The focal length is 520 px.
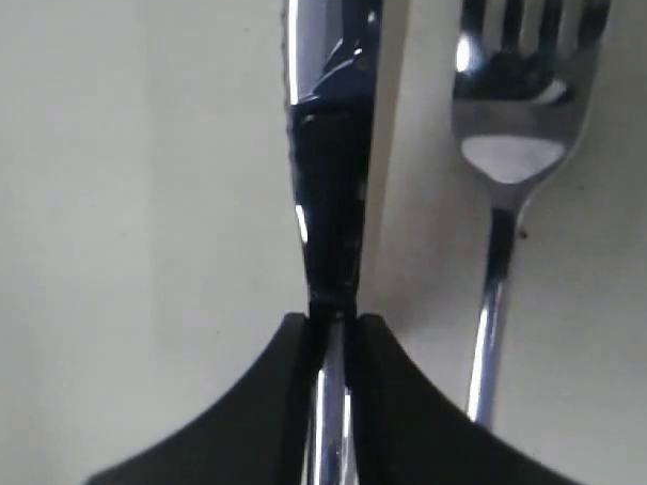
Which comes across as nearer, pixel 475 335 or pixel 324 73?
pixel 324 73

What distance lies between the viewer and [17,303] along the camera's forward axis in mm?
174

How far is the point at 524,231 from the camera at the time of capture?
115 millimetres

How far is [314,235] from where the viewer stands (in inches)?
3.79

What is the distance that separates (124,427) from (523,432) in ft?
0.415

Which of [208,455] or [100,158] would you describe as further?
[100,158]

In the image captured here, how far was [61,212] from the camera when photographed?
0.505ft

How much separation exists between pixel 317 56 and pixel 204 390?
11.5 cm

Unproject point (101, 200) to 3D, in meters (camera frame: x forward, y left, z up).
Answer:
(0.148, 0.062, 0.012)

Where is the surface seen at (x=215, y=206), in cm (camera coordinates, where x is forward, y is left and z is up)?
(13.7, 2.8, 0.9)

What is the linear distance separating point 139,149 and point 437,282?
0.084m

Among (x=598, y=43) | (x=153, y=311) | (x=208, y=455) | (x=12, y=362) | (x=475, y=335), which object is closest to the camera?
(x=208, y=455)

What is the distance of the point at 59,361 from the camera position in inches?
7.03

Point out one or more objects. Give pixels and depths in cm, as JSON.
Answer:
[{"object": "fork", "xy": [511, 145], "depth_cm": 10.6}, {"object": "knife", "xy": [330, 113], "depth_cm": 8.5}]

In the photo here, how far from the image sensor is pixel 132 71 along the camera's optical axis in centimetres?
13.0

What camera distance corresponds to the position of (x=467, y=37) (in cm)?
10.0

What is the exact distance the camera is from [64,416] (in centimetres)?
18.9

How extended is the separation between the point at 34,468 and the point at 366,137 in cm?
19.7
